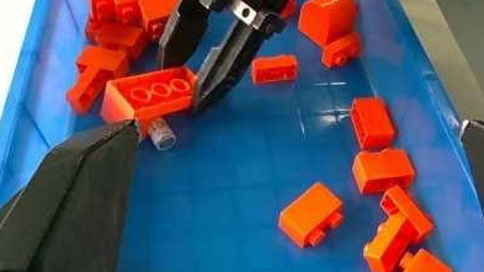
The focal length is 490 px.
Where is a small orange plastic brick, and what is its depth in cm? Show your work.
Pixel: (314, 212)
Edge pixels: (289, 237), (334, 195)
Size in pixels = √((334 - 289)² + (237 - 195)²) = 62 px
Physical size ≈ 3.3 cm
Distance = focal length × physical size / size in pixels = 490 × 3.3 / 62 = 26.1 cm
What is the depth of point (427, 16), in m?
0.40
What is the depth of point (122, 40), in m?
0.34
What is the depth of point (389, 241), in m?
0.24
